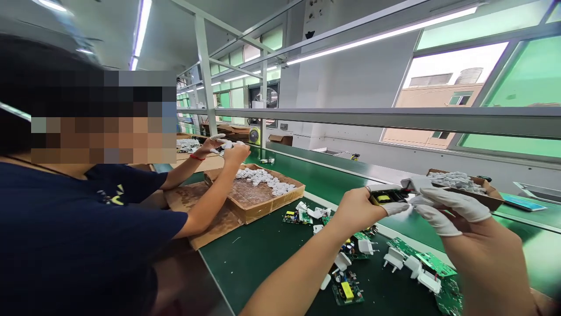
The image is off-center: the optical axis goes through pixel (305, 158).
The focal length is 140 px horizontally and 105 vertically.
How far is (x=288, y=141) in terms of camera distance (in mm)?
2905

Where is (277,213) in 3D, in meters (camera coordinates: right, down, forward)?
(-0.092, 0.242, 0.457)

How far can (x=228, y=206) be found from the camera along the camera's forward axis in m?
0.472

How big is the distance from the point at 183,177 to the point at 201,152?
0.523 feet

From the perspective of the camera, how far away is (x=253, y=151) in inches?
72.36

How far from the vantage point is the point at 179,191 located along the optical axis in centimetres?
56.2

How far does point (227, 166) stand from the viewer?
415mm

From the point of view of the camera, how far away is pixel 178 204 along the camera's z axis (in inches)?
18.81

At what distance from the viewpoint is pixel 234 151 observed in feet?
1.451

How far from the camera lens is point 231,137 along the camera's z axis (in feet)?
6.343

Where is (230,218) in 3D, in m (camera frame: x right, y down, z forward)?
(-0.228, 0.245, 0.421)

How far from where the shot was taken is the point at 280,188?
23.11 inches

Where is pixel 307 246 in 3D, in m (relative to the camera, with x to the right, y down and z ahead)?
(0.004, 0.161, 0.189)
